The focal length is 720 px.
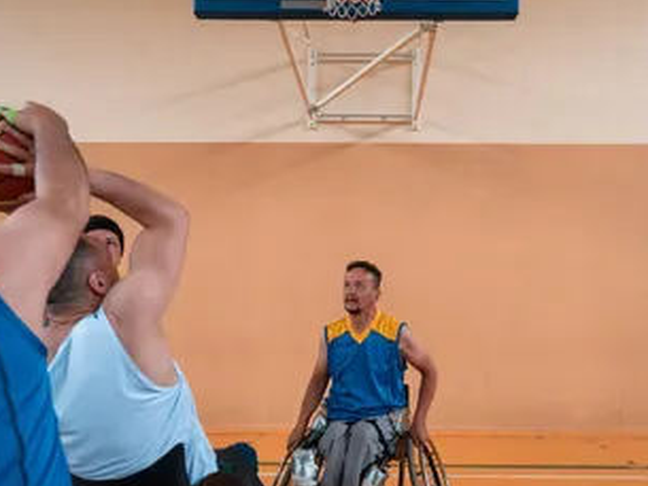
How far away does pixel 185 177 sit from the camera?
5.52m

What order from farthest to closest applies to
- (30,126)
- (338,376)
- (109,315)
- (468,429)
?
1. (468,429)
2. (338,376)
3. (109,315)
4. (30,126)

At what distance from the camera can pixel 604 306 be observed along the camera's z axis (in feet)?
17.5

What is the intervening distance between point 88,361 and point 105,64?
4.50 m

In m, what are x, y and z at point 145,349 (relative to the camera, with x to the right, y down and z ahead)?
(-0.39, 0.23, 1.59)

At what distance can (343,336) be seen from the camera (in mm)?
3136

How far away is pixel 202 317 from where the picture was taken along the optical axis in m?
5.43

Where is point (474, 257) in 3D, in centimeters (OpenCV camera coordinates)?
(114, 12, 541)

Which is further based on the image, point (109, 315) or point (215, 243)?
point (215, 243)

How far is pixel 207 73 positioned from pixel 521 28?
7.93 ft

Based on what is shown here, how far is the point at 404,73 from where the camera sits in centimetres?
552

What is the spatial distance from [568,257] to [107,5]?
3979 millimetres

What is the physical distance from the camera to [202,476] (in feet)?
6.02

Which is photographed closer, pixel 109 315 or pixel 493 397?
pixel 109 315

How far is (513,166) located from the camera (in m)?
5.47

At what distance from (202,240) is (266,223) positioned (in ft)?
1.61

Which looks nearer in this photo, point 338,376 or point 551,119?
point 338,376

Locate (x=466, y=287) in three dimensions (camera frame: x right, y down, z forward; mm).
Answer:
(1074, 341, 5396)

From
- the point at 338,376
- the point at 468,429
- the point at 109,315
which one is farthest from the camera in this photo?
the point at 468,429

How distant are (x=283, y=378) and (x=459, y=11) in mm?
3033

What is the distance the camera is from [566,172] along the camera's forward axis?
5.45 m

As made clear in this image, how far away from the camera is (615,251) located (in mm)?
5379

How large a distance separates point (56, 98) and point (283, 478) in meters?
3.90
